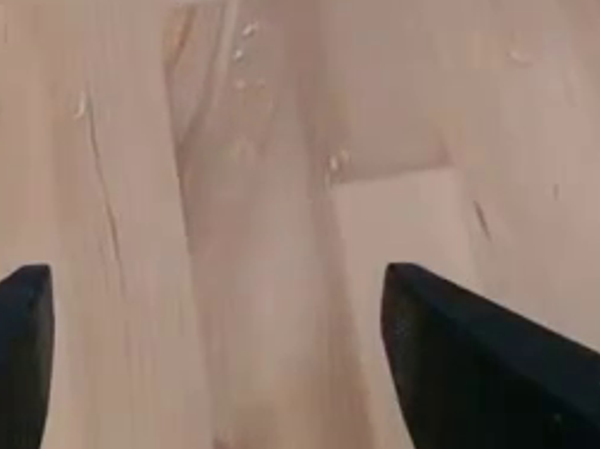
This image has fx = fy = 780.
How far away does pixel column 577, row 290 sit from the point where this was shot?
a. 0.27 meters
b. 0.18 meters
a. 0.27 meters
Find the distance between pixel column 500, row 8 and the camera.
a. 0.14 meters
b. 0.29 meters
b. 0.29 meters
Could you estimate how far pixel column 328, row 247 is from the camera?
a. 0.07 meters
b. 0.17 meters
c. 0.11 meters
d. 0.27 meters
d. 0.27 meters
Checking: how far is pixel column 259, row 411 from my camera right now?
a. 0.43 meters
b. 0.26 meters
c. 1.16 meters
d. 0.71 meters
b. 0.26 meters
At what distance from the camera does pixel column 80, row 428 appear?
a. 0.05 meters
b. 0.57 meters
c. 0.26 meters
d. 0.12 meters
c. 0.26 meters
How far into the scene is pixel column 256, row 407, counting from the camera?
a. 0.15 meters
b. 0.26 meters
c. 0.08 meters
b. 0.26 meters
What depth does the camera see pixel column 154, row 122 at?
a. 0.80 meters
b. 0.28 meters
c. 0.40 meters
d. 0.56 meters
b. 0.28 meters
